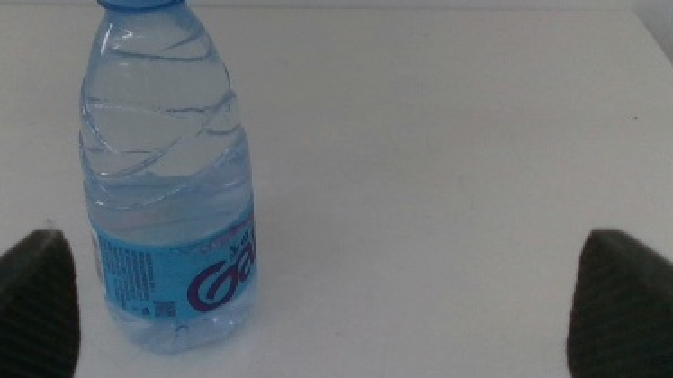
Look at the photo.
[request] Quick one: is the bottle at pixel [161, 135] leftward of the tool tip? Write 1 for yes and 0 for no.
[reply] 1
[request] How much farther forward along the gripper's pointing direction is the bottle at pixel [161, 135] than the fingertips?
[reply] Approx. 0.158 metres
